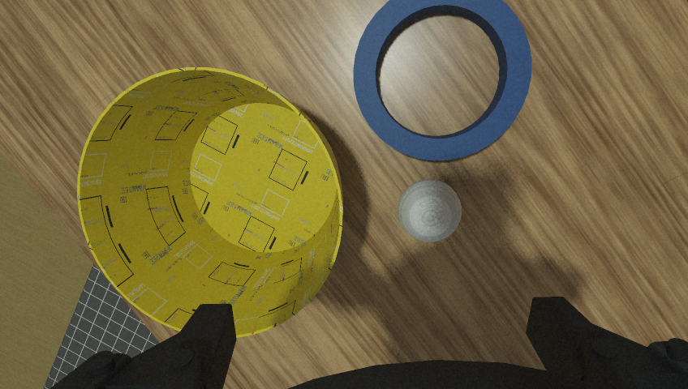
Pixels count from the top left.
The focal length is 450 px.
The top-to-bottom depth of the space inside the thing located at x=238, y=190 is 9.0 cm.
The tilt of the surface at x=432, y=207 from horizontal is 20 degrees.
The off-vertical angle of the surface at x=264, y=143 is 90 degrees.
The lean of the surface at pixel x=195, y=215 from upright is 11 degrees.
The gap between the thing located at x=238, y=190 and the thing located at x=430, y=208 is 3.7 cm.
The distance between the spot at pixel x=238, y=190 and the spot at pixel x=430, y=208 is 13.4 cm.
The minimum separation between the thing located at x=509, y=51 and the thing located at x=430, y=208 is 1.3 cm.
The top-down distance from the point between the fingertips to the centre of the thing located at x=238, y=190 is 9.3 cm.
